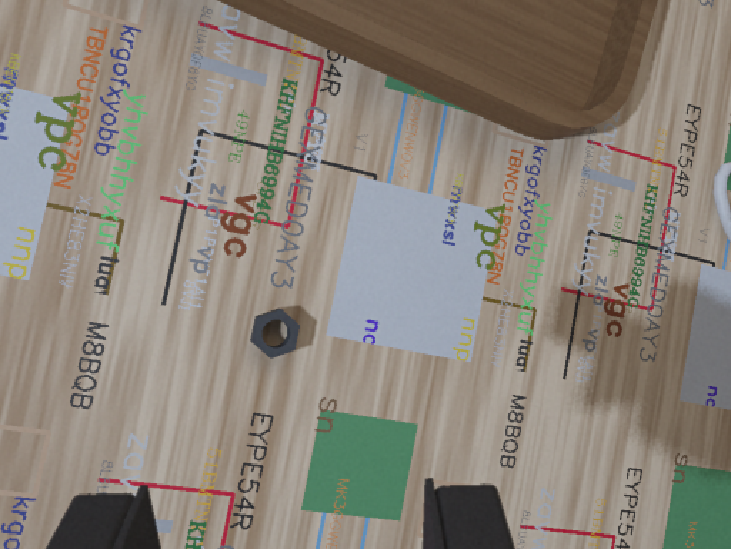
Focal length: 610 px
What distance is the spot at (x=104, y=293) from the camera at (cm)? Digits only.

25.9

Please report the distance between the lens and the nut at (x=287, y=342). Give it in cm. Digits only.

26.9

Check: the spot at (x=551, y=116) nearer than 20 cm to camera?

nope

